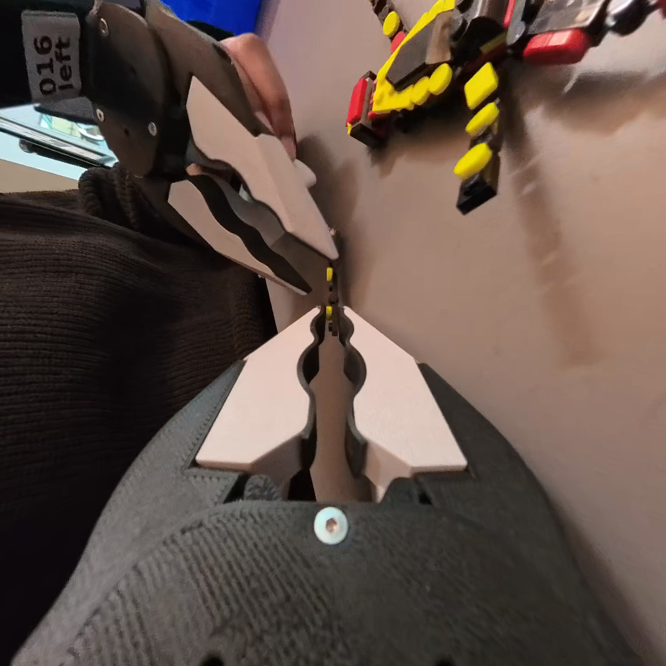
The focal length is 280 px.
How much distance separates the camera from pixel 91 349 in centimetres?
21.3

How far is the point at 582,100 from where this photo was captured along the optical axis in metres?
0.079

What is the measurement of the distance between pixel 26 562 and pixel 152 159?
237 mm

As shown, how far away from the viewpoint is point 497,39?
84 mm

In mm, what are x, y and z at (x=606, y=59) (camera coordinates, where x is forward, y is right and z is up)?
(75, 74, 74)

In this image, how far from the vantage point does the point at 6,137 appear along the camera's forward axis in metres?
2.637

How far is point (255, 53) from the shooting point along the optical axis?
0.161m

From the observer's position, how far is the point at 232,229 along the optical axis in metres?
0.163

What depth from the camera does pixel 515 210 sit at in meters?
0.092

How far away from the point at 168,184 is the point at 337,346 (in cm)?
13.9

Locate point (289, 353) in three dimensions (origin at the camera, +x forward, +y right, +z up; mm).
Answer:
(98, -15, -7)

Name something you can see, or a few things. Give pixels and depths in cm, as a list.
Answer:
- strip (334, 287): 15.9 cm

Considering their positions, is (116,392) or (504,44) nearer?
(504,44)

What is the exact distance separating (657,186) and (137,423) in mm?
287

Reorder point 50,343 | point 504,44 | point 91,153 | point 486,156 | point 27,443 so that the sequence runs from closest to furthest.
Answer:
point 486,156, point 504,44, point 27,443, point 50,343, point 91,153

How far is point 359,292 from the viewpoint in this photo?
0.155 metres

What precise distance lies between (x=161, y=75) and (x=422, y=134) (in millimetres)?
123

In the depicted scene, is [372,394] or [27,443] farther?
[27,443]
